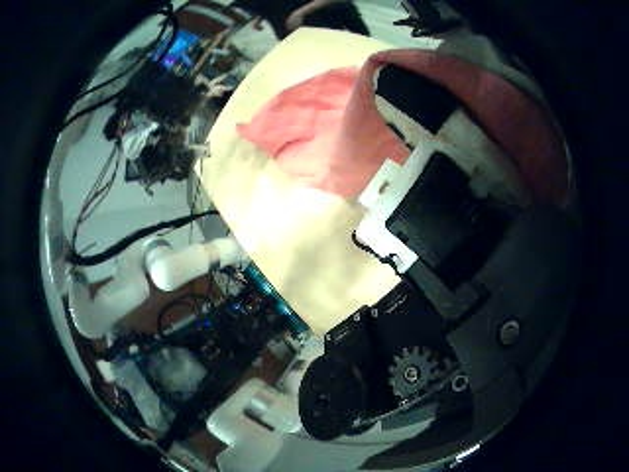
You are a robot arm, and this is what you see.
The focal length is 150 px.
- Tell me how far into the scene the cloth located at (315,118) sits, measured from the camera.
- 27.7 cm
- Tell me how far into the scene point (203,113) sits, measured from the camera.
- 96.4 cm
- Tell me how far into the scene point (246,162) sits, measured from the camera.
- 40.2 cm
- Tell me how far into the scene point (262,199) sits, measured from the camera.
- 39.7 cm
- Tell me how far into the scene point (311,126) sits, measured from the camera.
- 28.1 cm
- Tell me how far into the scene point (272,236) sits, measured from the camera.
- 40.4 cm
